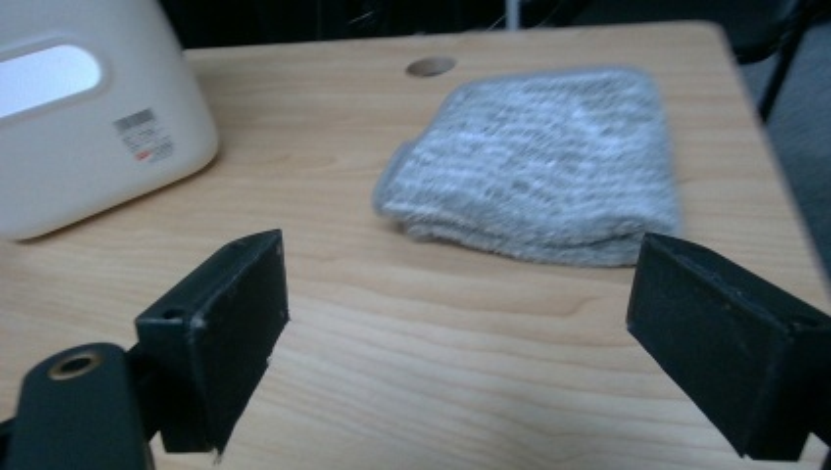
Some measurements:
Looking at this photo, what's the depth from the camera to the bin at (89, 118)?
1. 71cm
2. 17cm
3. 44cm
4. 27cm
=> 4
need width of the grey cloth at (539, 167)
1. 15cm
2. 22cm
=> 1
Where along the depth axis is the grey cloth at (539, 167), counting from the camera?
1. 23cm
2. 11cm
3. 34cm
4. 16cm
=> 1
